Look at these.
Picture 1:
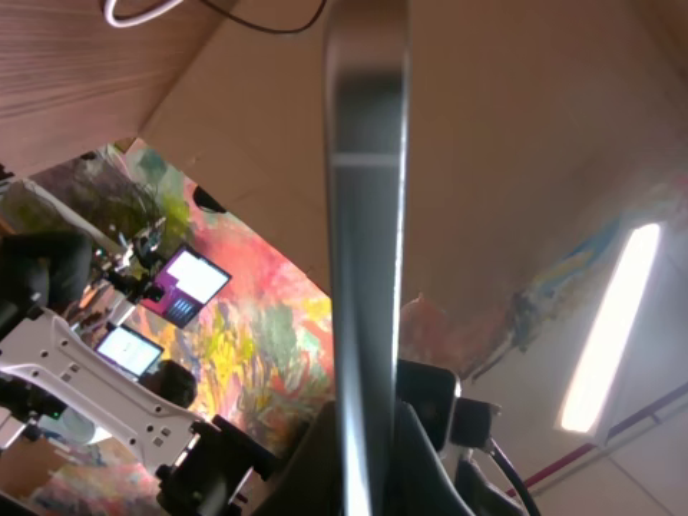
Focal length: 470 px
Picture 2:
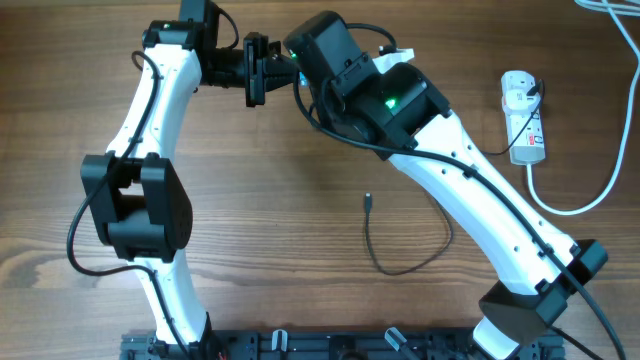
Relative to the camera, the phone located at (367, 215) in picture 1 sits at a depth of 5 cm.
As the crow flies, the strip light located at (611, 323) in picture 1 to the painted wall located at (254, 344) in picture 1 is 205 cm.
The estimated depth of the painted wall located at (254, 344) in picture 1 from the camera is 301 cm.
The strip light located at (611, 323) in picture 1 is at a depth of 190 cm.
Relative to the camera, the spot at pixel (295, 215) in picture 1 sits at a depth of 96 cm.
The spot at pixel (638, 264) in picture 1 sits 201 cm from the camera.
